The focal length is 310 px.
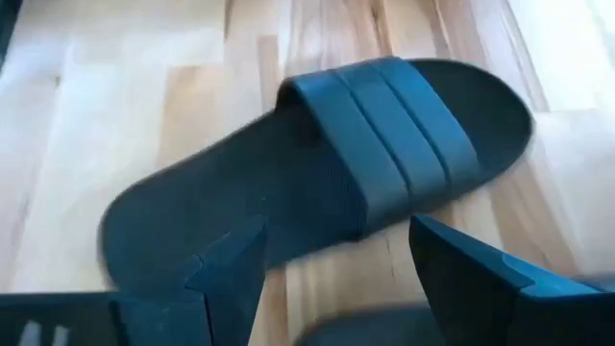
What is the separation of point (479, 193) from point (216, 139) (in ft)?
0.576

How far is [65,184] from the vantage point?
0.212 m

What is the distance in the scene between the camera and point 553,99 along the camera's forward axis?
210 mm

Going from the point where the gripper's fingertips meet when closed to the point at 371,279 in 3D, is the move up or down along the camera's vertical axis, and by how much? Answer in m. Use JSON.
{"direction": "down", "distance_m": 0.042}

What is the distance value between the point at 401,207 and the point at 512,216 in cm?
9.3

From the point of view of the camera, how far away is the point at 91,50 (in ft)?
0.812

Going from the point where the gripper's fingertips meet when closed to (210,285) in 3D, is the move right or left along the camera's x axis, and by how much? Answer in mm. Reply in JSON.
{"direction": "left", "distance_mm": 31}

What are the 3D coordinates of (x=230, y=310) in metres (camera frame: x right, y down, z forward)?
(-0.019, 0.031, 0.071)

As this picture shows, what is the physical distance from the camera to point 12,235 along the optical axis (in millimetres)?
203

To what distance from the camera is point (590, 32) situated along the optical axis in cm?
22.4

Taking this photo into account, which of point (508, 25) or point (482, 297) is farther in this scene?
point (508, 25)

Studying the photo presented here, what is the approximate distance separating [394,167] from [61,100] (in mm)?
252

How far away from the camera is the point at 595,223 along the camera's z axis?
0.601 feet

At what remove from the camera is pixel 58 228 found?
0.203m

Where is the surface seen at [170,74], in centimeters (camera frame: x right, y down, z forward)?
(-10.9, -7.6, 23.5)

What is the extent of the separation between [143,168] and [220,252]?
16.8cm

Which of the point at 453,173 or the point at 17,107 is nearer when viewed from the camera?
the point at 453,173

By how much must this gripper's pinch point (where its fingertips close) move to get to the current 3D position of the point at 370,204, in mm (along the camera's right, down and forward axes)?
(14, -6, 27)

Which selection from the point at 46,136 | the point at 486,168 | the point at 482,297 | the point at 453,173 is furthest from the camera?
the point at 46,136

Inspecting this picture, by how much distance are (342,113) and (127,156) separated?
0.160m

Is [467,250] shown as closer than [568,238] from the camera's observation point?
Yes

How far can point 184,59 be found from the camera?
0.239 m

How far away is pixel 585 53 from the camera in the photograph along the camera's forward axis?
0.219m

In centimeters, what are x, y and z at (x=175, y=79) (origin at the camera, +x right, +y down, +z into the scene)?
(-10.4, -7.2, 23.3)

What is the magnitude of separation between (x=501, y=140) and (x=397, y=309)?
0.114 metres

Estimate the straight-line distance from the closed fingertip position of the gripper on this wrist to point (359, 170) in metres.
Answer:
0.037

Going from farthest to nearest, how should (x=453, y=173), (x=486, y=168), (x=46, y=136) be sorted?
(x=46, y=136), (x=486, y=168), (x=453, y=173)
